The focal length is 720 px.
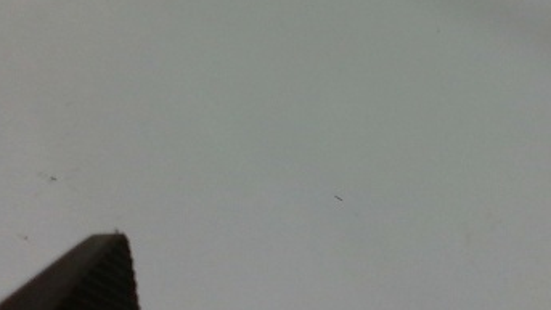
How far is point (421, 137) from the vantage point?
19.38 inches

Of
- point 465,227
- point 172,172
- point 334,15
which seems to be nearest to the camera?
point 465,227

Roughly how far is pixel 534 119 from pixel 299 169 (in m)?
0.166

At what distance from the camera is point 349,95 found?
50.9 cm

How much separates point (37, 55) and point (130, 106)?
0.086m

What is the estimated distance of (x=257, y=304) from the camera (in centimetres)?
45.6

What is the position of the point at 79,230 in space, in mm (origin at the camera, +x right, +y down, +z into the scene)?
(-126, 48, 488)

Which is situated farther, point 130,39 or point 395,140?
point 130,39

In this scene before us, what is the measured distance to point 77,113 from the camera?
0.523 metres

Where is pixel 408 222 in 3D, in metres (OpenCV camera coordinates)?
(0.086, 0.044, 0.468)

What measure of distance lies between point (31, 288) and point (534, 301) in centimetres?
39.6

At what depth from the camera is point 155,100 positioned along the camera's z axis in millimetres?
521

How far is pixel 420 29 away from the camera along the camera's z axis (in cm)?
52.8

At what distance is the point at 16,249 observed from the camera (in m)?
0.488

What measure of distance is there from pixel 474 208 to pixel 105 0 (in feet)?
1.030

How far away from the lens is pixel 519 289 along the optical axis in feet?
1.461

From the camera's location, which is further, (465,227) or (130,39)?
(130,39)

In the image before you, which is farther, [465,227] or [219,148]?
[219,148]

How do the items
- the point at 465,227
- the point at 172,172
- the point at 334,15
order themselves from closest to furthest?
the point at 465,227, the point at 172,172, the point at 334,15

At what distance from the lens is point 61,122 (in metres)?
0.521

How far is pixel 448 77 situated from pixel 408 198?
0.098 meters

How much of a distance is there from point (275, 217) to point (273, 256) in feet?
0.084

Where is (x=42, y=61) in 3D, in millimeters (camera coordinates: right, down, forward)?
(-169, -68, 542)
